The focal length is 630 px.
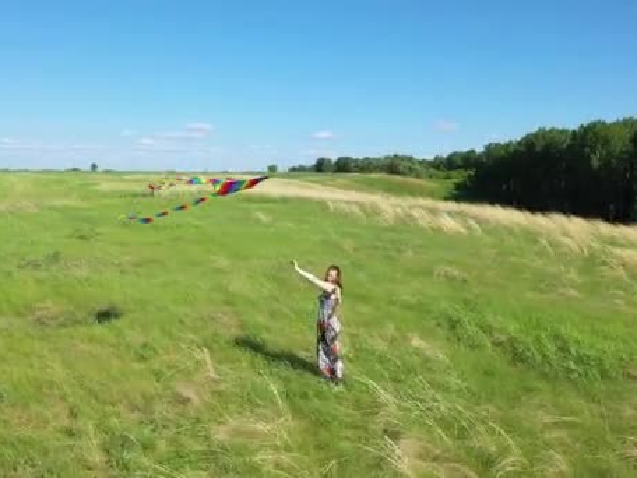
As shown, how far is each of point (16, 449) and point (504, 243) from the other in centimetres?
1980

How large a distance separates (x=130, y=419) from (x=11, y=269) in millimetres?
10095

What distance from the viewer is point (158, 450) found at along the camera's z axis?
7.27 metres

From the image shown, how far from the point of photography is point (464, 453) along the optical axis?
7.33 metres

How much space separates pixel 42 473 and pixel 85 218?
2425 centimetres

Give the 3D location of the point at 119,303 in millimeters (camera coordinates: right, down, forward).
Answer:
(-4160, 1359, 13268)

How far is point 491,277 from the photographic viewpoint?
17.5 metres

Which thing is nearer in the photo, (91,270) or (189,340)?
(189,340)

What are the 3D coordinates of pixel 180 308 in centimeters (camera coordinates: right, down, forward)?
(-282, 142, 1300)

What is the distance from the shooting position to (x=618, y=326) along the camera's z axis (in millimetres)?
12695

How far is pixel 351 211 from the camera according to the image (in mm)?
33969

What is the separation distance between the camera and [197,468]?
6886 millimetres

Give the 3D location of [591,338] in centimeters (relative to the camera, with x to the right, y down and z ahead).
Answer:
(504, 184, 1151)

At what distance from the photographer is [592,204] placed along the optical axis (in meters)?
77.8

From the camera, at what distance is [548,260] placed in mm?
20633

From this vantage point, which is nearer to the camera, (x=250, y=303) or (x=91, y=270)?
(x=250, y=303)

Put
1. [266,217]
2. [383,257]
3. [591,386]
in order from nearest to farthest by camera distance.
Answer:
[591,386]
[383,257]
[266,217]

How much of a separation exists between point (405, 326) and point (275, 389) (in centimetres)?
426

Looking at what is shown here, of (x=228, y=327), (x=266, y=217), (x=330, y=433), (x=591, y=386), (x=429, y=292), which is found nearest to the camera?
(x=330, y=433)

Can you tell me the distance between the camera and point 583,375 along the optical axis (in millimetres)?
10009

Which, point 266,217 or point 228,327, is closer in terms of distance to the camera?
point 228,327

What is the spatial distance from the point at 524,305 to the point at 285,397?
752 cm

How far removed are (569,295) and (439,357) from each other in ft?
22.6
